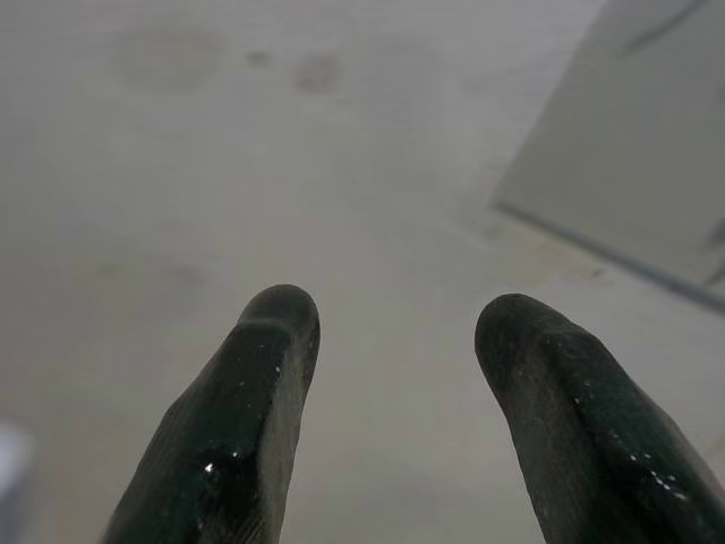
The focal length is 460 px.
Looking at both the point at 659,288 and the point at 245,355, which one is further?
the point at 659,288

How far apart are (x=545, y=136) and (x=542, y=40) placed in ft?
0.211

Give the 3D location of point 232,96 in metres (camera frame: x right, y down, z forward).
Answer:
(-0.105, -0.140, 0.360)

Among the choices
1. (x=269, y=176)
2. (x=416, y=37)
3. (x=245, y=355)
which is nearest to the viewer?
(x=245, y=355)

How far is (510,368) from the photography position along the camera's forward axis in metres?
0.088

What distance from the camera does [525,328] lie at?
8.5cm

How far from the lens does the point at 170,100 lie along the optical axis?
1.210 feet

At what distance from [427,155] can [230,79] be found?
16.4 centimetres

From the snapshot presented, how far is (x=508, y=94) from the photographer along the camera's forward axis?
0.326 metres

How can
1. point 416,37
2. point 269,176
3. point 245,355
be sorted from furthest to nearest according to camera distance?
point 269,176 → point 416,37 → point 245,355

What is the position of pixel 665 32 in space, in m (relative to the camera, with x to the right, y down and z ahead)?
(0.192, -0.156, 0.292)

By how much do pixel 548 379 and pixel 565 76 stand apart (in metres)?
0.307

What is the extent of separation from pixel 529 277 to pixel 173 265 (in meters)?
0.326

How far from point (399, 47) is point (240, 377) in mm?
316

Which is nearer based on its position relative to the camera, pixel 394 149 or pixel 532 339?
pixel 532 339

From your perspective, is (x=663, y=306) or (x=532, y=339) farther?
(x=663, y=306)

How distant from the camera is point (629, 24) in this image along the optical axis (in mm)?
294

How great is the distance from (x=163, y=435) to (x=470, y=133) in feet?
1.065

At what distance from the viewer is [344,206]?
38.4 centimetres

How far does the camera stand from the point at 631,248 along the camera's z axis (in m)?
0.355

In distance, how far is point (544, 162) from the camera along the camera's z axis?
341 millimetres

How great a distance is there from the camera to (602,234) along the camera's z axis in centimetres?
35.5

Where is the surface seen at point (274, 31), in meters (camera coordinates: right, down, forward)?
(-0.067, -0.179, 0.334)
